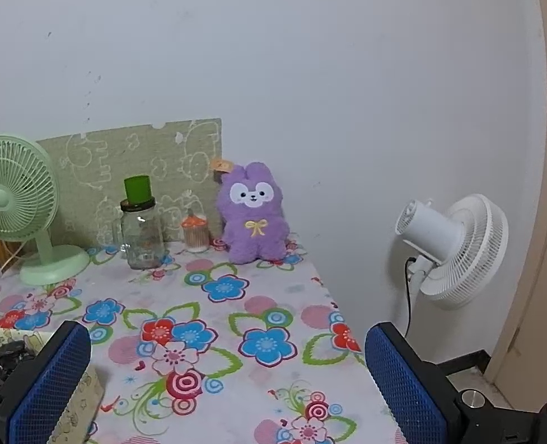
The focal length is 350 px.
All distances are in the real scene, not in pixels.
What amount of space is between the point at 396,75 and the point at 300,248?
491 millimetres

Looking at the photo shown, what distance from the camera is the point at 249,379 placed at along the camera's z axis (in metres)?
0.397

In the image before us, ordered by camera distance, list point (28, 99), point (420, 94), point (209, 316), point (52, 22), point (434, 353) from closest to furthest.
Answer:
point (209, 316), point (52, 22), point (28, 99), point (420, 94), point (434, 353)

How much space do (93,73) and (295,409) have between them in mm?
750

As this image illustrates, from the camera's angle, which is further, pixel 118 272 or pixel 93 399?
pixel 118 272

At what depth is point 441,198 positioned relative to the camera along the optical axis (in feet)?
2.974

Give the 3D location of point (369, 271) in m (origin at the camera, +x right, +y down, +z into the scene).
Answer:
(0.273, 0.137, 0.939)

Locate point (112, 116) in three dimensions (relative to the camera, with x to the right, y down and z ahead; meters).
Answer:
(-0.353, -0.240, 0.686)

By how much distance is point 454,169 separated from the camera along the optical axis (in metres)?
0.884

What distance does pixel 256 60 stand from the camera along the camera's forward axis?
703 mm

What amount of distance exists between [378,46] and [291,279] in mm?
586

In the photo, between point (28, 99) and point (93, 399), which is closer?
point (93, 399)

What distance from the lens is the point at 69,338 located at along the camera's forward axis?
87mm

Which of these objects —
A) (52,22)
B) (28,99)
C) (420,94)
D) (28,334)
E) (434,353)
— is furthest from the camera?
(434,353)

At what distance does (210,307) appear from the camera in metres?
0.548

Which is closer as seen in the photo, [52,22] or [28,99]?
[52,22]

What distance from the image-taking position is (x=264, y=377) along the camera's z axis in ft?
1.320

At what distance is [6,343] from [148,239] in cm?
38.7

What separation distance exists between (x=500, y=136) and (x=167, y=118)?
3.138ft

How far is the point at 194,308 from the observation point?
54.0 centimetres

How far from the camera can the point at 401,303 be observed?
39.59 inches

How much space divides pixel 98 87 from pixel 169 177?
270mm

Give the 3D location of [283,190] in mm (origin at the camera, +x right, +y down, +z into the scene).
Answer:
(24, -73, 818)
